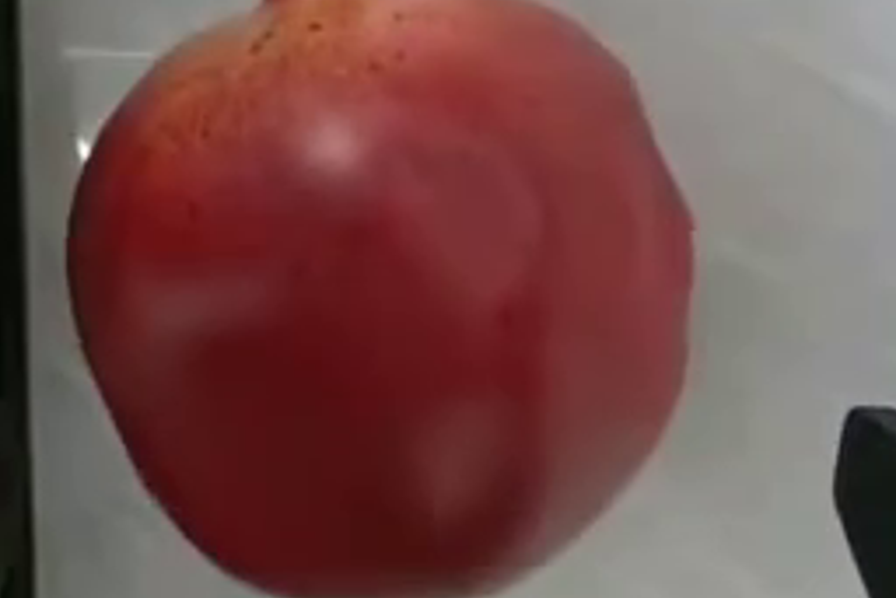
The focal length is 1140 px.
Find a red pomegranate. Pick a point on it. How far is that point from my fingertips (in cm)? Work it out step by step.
Where the fingertips would meet: pixel (437, 453), depth: about 11.0 cm
Red pomegranate: pixel (379, 264), depth: about 12.3 cm
Forward = object depth - fingertip depth = 12.3 - 11.0 = 1.3 cm
Right of the fingertips: about -0.5 cm
Down from the fingertips: about -1.8 cm
Distance = sqrt(forward^2 + right^2 + down^2) = sqrt(1.3^2 + (-0.5)^2 + (-1.8)^2) = 2.3 cm
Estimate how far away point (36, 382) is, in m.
0.227
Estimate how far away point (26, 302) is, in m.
0.221
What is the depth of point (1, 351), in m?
0.213
